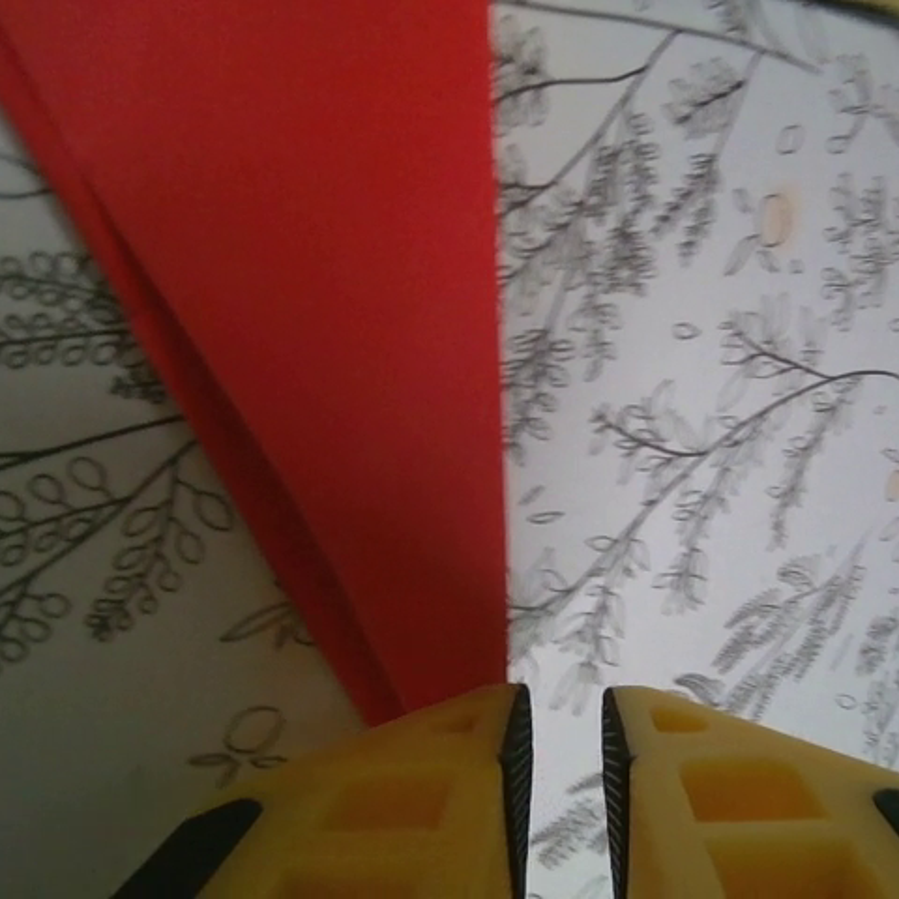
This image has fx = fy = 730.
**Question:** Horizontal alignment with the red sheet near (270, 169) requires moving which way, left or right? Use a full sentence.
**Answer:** To reach the red sheet near (270, 169), the hand has to go left.

